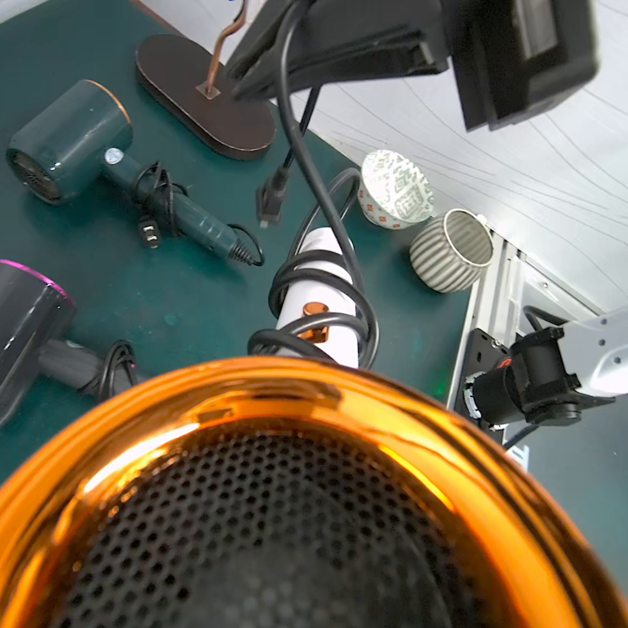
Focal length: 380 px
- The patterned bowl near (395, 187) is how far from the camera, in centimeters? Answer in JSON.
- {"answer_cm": 54.3}
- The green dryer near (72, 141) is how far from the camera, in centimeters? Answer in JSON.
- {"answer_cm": 37.2}
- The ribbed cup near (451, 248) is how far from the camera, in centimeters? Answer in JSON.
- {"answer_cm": 48.4}
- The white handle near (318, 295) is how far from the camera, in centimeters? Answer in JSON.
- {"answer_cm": 21.2}
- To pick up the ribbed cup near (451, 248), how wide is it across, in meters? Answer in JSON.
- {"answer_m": 0.109}
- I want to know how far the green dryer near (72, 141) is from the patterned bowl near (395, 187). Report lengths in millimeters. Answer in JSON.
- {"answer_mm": 411}
